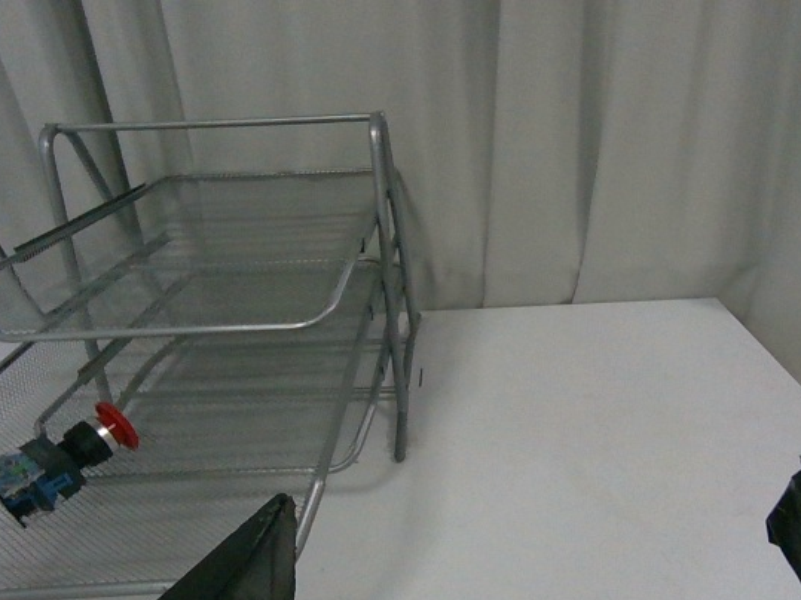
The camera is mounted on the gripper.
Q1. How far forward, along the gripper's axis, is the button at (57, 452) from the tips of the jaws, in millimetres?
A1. Around 204 mm forward.

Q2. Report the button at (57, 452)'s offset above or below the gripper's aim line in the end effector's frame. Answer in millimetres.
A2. Move the gripper 155 mm down.

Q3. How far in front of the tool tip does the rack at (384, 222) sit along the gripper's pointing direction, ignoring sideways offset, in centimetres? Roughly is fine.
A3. 39 cm more.

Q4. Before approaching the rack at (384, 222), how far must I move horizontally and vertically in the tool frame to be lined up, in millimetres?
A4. Go 74 mm left and 68 mm down.

